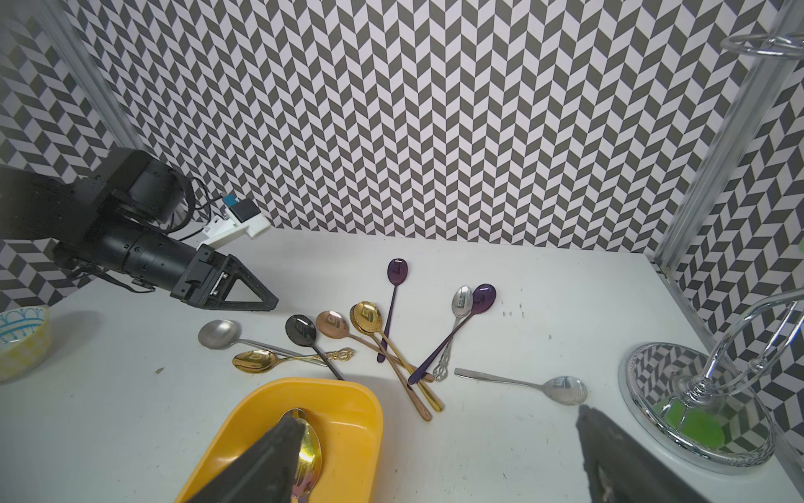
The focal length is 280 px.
### If a divider were set up midway between the gold spoon at x=367, y=318 and the silver spoon at x=565, y=390, which compartment would the gold spoon at x=367, y=318 end up in, from the camera's view: left or right?
Left.

### In a horizontally flipped copy of this photo, which side of the gold spoon at x=367, y=318 would the silver spoon at x=565, y=390 be on: left or right?
Left.

